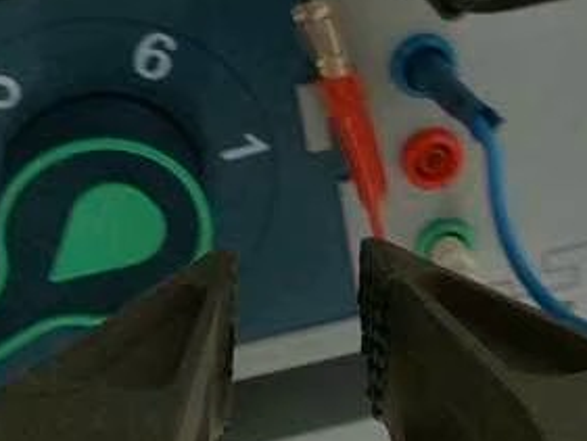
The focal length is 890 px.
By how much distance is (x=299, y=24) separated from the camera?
179 millimetres

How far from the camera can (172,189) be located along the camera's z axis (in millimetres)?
169

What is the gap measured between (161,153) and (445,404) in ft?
0.264

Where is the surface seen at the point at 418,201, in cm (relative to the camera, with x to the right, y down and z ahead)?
(2.8, -0.5, 20.5)

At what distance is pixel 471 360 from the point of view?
3.77 inches

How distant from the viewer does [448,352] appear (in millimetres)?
102

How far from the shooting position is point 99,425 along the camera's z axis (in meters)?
0.080

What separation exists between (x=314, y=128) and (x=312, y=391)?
72 mm

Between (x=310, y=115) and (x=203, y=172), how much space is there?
1.02 inches

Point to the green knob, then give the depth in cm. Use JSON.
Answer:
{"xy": [72, 235], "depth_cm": 17.0}

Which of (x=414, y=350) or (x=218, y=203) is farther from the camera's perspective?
(x=218, y=203)

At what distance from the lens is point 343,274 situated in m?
0.212

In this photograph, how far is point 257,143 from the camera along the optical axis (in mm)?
191

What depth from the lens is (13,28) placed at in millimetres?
170

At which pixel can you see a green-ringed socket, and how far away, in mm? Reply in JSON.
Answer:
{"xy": [450, 239], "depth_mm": 208}

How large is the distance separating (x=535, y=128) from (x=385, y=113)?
3.6 cm

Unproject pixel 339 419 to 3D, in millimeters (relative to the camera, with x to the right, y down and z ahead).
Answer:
(11, 50, 234)
